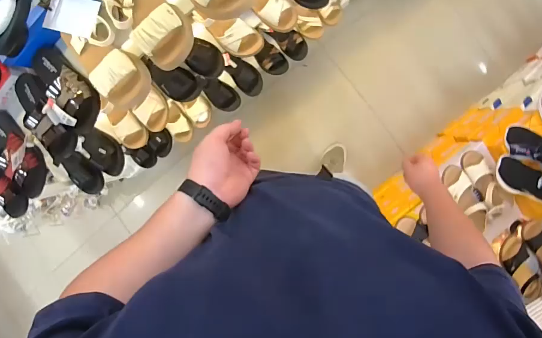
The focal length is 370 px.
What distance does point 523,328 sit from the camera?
9.34 inches

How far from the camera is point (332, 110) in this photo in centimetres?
162.4

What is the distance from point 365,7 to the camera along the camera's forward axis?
1488 millimetres

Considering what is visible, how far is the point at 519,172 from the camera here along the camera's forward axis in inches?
39.75

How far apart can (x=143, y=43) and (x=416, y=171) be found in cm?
59.5

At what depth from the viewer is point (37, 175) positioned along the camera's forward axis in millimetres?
681

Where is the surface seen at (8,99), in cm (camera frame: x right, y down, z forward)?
(-62.1, -16.6, 70.4)

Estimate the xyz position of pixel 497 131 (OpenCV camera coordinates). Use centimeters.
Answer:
(78.9, -12.9, 110.5)

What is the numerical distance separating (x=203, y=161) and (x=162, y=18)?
1.026ft

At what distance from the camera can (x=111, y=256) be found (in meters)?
0.395

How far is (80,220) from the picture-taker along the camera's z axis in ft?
5.942

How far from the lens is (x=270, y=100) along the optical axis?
1.661 m

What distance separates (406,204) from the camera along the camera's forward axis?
1206mm

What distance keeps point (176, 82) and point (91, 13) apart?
594mm

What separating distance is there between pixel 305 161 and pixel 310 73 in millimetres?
400

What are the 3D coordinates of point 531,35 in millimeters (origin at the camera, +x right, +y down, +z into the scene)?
(1339, -676, 1446)

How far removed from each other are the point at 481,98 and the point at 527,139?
0.670m
